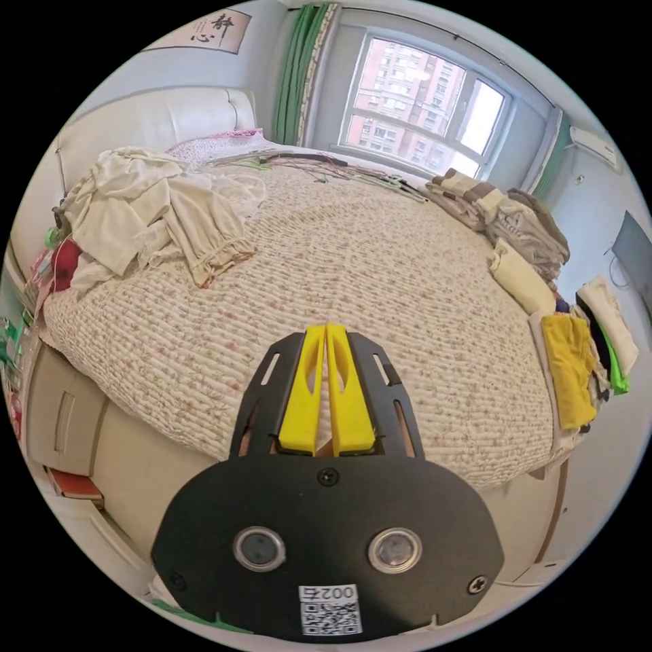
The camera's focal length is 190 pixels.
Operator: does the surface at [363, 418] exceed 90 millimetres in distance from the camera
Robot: No.
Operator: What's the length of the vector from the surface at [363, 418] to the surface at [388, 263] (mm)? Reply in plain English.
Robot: From the surface at [363, 418] to the surface at [388, 263] it is 362 millimetres.
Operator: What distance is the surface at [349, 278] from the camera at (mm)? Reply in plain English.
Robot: The distance between the lens and the surface at [349, 278] is 317 millimetres.
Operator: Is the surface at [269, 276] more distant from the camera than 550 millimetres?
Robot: No.
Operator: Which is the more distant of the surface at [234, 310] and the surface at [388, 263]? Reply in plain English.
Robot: Between the surface at [234, 310] and the surface at [388, 263], the one lying at greater depth is the surface at [388, 263].
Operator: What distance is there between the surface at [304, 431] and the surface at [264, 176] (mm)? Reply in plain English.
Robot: The surface at [304, 431] and the surface at [264, 176] sit about 920 millimetres from each other.
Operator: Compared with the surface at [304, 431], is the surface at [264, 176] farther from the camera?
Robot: Yes.
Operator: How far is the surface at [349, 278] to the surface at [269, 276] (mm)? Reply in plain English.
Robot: From the surface at [349, 278] to the surface at [269, 276] it is 134 millimetres.
